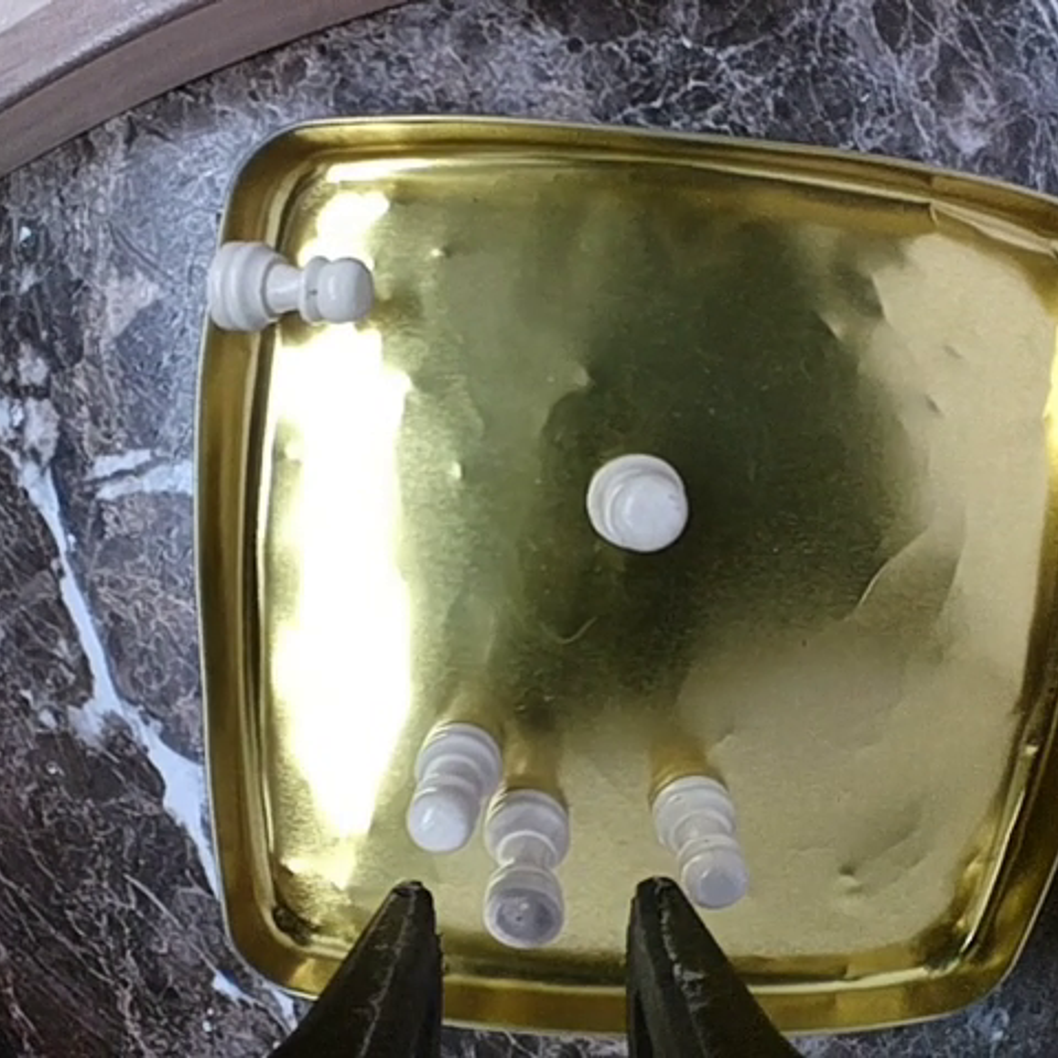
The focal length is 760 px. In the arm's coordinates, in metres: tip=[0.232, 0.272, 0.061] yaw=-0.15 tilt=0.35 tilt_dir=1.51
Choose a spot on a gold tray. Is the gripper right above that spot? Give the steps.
Gold tray: at (882, 358)
Where the gripper would land: (542, 781)
Offset right in the image ≈ 0.064 m
Offset up in the image ≈ 0.079 m
Image right, in the arm's axes = (cos(yaw), sin(yaw)) = (cos(-0.15), sin(-0.15)) = (0.989, -0.149)
Image up, in the arm's axes = (-sin(yaw), cos(yaw)) = (0.149, 0.989)
Move = offset right × image right + offset up × image up = 0.064 × (0.989, -0.149) + 0.079 × (0.149, 0.989) = (0.075, 0.069) m
Goal = tip + move = (0.232, 0.272) + (0.075, 0.069) = (0.307, 0.341) m
Distance to move = √(0.075² + 0.069²) = 0.102 m
Lined up (within 0.02 m)? 0.102 ≥ 0.02, so no
